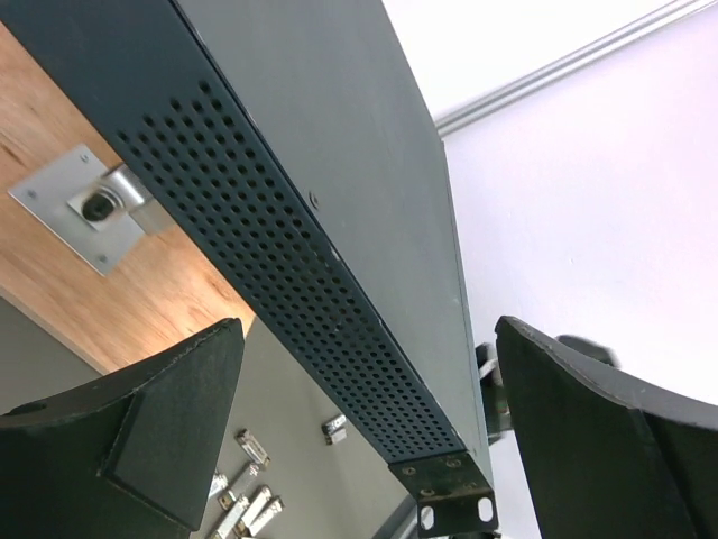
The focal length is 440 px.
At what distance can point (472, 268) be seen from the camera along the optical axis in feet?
3.15

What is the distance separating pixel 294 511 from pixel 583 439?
1.729 ft

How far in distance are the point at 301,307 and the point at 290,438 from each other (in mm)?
459

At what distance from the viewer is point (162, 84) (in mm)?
113

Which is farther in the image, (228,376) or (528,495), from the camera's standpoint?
(528,495)

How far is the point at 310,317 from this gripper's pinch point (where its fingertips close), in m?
0.02

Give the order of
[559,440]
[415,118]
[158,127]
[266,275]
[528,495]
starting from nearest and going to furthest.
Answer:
[559,440] → [158,127] → [266,275] → [415,118] → [528,495]

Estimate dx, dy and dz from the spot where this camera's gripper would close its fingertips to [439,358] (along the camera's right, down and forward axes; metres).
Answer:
(0.035, 0.024, 0.064)

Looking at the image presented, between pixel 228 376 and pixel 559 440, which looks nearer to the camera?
pixel 559 440

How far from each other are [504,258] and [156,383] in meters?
0.91

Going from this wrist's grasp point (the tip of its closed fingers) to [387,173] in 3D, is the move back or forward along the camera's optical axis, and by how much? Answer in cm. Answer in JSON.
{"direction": "forward", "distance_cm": 9.0}

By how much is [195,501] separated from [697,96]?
3.330 feet

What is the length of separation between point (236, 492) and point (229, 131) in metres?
0.44

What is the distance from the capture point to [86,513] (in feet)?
0.23

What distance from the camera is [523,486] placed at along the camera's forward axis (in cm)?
91.3

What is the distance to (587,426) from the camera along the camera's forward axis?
86 millimetres

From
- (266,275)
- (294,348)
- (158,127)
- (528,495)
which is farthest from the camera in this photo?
(528,495)

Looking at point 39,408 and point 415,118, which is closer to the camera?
point 39,408

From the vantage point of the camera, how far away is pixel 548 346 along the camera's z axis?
0.11 metres

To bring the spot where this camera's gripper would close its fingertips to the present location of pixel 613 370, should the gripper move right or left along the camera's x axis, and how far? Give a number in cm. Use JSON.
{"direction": "right", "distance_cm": 5.3}

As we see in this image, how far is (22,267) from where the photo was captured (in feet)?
1.13

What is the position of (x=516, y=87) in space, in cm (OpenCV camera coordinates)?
(31.6, -38.1, 90.7)

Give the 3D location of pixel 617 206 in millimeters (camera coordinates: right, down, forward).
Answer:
(490, -124, 843)

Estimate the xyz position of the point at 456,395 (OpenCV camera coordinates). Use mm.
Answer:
(46, 63, 220)

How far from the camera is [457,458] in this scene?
0.21 m

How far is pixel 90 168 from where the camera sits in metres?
0.43
